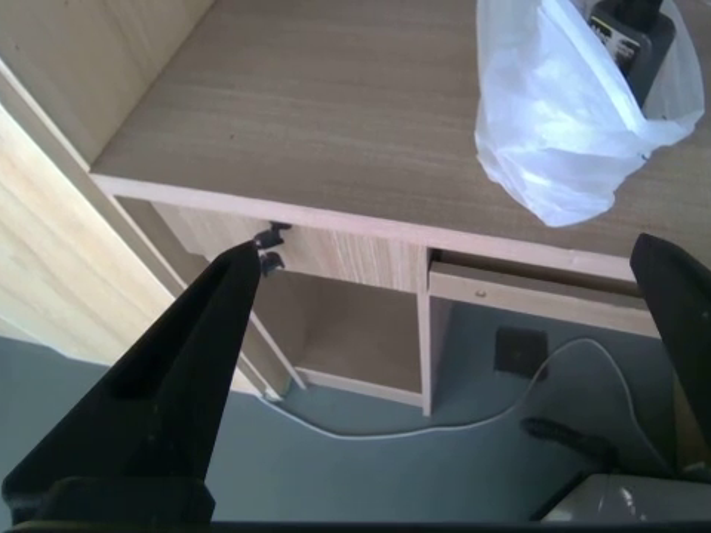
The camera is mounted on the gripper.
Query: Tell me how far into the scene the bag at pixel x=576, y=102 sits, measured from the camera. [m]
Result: It's 0.304 m away.
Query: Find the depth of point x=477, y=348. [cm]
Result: It's about 107.9 cm away.
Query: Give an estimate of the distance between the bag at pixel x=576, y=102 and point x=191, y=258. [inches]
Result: About 19.8 in, straight-line.
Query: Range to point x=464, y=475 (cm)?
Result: Estimated at 93.9 cm.
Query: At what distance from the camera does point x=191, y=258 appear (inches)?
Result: The depth is 25.5 in.
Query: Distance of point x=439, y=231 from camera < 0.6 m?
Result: Yes.
